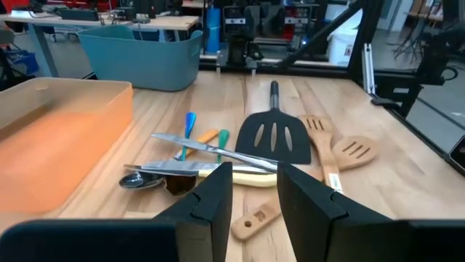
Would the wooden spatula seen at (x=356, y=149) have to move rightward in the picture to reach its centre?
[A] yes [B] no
B
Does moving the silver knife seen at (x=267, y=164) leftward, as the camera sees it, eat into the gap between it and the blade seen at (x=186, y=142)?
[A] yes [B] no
A
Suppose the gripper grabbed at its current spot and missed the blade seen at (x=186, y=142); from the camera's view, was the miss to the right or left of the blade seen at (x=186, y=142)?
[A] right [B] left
A
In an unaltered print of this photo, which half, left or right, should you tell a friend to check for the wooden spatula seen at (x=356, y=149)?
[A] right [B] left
A
